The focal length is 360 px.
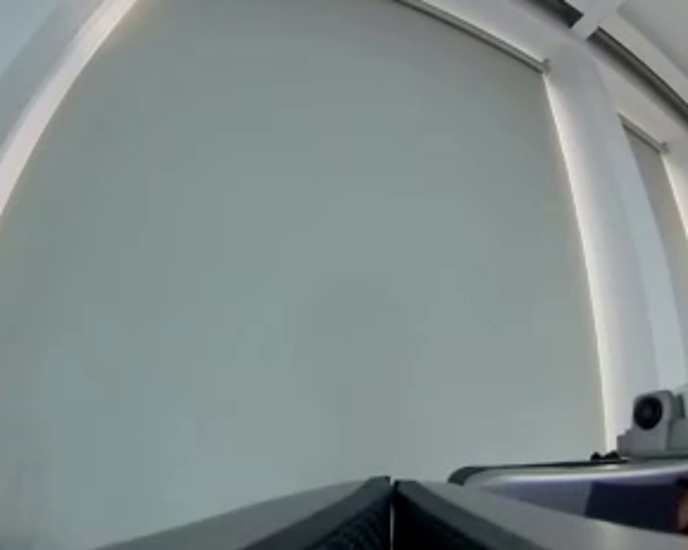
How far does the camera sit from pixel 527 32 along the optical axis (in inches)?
48.19

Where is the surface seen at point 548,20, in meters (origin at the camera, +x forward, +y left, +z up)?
(1.207, -0.822, 1.097)

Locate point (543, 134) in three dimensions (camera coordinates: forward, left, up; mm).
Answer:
(1159, -717, 530)

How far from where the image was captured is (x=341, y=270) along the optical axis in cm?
72.6

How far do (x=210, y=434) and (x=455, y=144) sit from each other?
935 mm

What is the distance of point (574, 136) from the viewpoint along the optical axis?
1143 mm

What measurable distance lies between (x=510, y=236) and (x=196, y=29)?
101.8 centimetres

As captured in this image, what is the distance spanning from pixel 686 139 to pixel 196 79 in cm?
238.2

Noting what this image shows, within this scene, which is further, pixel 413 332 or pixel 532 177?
pixel 532 177

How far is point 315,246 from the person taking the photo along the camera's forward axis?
728mm

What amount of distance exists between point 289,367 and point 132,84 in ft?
2.416

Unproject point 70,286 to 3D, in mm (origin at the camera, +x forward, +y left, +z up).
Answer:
(568, 485, -13)

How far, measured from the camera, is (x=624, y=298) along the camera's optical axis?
860 mm

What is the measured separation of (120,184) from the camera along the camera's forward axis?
658 mm

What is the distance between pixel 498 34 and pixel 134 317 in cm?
159.6

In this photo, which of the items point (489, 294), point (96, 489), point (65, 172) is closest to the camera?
point (96, 489)

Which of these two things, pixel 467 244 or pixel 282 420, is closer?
pixel 282 420

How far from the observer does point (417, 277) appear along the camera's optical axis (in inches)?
30.43

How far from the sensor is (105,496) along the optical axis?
18.36 inches

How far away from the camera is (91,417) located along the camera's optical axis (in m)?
0.505

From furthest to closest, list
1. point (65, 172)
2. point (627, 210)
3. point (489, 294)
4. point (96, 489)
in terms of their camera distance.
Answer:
point (627, 210) > point (489, 294) > point (65, 172) > point (96, 489)

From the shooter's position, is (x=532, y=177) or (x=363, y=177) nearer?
(x=363, y=177)

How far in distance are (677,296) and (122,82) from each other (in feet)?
6.673
